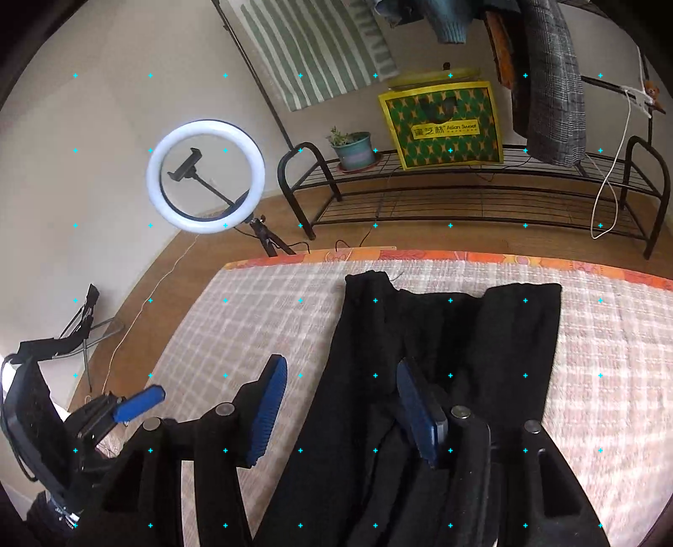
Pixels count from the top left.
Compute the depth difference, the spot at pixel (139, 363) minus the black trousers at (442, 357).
roughly 857 millimetres

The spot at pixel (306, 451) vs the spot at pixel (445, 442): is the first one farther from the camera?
yes

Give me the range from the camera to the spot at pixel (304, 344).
roughly 353 millimetres

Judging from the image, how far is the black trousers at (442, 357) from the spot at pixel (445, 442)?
roughly 195 millimetres

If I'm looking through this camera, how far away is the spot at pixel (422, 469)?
roughly 177 millimetres

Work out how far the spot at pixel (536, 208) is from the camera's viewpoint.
roughly 726 millimetres

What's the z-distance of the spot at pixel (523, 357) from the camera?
roughly 202 millimetres

